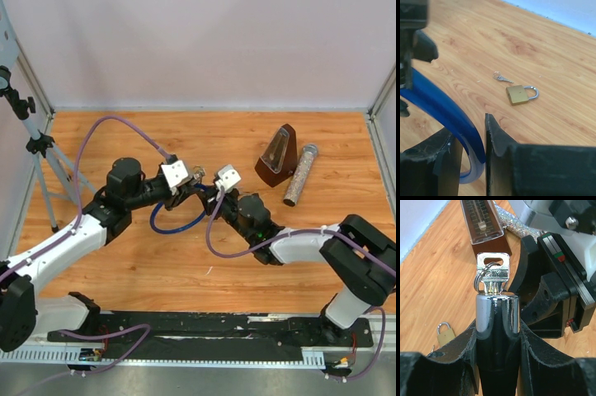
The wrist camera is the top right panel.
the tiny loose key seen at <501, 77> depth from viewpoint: 35.5 cm
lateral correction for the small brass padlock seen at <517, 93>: right
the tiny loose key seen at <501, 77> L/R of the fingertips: right
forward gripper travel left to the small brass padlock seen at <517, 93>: 12.8 cm
